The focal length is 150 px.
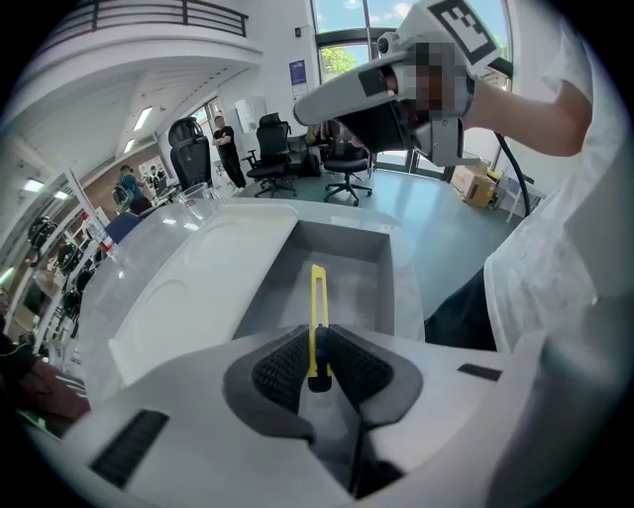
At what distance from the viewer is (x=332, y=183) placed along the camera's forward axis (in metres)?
2.300

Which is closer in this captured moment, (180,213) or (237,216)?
(237,216)

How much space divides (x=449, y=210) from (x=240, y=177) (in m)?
3.619

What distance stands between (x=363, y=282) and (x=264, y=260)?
0.125m

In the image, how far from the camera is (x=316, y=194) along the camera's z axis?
2040mm

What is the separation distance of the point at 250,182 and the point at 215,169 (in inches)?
59.76

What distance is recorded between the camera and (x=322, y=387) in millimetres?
86

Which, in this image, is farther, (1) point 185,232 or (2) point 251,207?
(1) point 185,232

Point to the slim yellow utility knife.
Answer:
(317, 298)

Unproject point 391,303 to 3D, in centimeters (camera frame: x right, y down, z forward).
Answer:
(6.4, 4.2, 11.7)

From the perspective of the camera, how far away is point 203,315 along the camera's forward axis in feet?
0.323

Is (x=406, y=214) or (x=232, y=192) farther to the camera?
(x=232, y=192)

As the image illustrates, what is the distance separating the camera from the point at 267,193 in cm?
220.5

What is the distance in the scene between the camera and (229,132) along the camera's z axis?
1.984 m

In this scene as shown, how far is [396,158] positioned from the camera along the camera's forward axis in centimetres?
245.3

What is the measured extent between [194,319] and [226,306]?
1.22 inches

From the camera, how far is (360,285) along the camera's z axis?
0.186m

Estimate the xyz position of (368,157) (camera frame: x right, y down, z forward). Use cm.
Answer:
(70.1, -132.9, 178.6)
